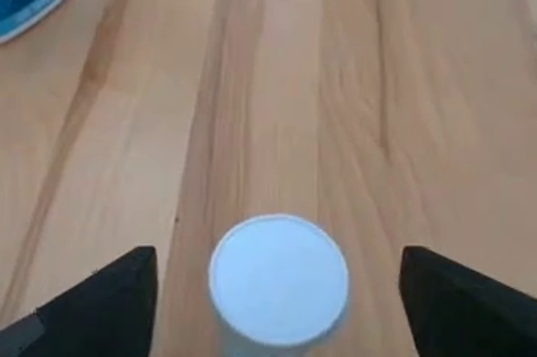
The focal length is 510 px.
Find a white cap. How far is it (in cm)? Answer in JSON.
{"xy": [277, 264], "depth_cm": 9.4}
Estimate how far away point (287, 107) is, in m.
0.194
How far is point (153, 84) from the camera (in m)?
0.199
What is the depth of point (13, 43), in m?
0.210
